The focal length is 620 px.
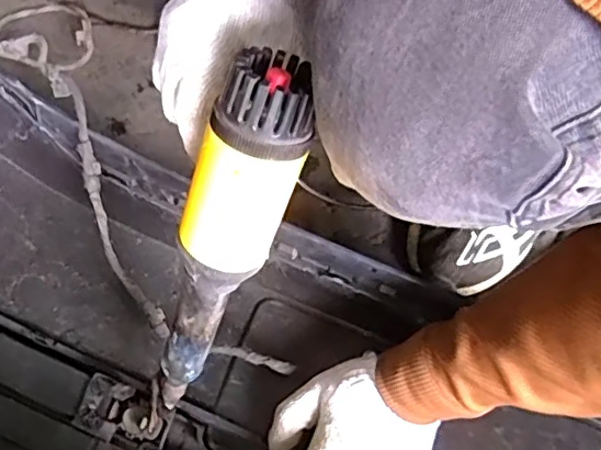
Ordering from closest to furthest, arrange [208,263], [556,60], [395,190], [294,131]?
[556,60], [395,190], [294,131], [208,263]

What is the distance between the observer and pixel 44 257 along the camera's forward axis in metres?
0.57

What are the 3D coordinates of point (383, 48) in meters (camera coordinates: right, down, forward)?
(0.030, -0.066, 0.243)

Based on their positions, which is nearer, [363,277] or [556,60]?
[556,60]

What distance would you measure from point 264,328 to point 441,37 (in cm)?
39.8

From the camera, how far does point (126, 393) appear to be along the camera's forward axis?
508 millimetres

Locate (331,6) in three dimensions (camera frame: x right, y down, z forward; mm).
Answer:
(11, -85, 250)

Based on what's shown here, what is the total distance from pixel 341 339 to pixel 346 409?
9.0 cm

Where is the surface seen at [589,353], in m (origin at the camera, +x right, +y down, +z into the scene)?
(0.163, 0.075, 0.376)

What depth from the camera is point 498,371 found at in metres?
0.43

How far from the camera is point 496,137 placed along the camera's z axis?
0.801 feet

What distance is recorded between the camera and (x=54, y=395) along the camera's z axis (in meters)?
0.50

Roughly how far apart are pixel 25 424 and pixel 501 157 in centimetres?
42.7

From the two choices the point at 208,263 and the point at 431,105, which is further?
the point at 208,263

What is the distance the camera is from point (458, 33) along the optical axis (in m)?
0.23

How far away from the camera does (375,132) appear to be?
0.26m

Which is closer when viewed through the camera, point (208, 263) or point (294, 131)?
point (294, 131)

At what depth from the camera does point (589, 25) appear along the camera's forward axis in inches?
9.12

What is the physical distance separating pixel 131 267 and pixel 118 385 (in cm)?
12.8

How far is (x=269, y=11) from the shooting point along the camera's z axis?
383 mm

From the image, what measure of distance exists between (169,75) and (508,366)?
0.29 metres

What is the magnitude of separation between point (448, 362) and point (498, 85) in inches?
10.88

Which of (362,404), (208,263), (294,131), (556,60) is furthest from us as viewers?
(362,404)
